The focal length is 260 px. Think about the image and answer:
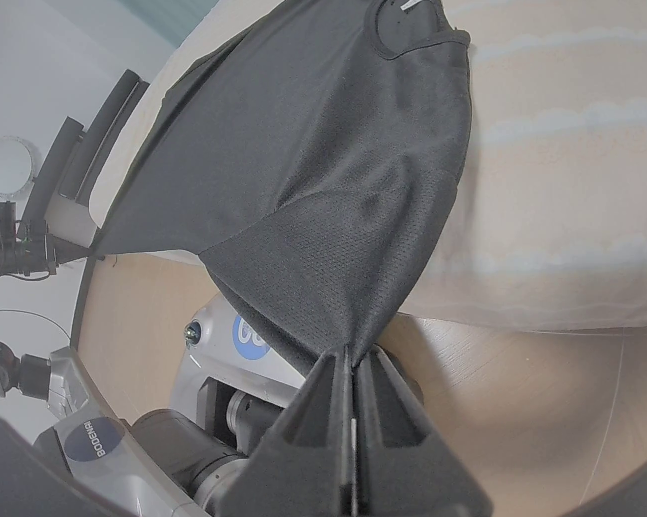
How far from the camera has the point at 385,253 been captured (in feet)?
0.377

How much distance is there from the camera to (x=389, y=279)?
0.112m

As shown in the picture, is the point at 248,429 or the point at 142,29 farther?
the point at 142,29

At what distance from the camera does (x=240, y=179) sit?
0.728ft

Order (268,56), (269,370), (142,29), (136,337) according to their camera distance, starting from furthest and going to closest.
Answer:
1. (142,29)
2. (136,337)
3. (269,370)
4. (268,56)

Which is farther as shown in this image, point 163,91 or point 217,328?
point 163,91

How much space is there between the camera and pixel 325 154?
0.162 meters

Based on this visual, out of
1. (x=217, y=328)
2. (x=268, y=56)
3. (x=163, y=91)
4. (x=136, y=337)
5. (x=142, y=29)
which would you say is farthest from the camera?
(x=142, y=29)

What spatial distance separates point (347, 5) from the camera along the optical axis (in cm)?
20.8

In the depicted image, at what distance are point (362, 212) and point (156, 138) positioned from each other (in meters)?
0.456

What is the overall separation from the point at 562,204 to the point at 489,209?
3.8 cm

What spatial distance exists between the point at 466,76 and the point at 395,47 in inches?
2.65

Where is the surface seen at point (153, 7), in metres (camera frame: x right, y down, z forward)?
(-1.530, -2.017, 1.319)

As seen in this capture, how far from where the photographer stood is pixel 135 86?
166.1 centimetres

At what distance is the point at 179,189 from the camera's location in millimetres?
282

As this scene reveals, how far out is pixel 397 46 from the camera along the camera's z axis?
0.155m

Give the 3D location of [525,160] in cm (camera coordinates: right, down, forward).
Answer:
(10.6, -4.8, 10.5)

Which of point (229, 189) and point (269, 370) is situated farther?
point (269, 370)

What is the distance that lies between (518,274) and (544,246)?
0.021 m

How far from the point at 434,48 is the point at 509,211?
130 millimetres

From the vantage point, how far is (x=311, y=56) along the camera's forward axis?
8.51 inches

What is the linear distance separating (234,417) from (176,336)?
0.685 meters

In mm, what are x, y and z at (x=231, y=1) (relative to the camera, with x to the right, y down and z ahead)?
(-365, -907, 628)
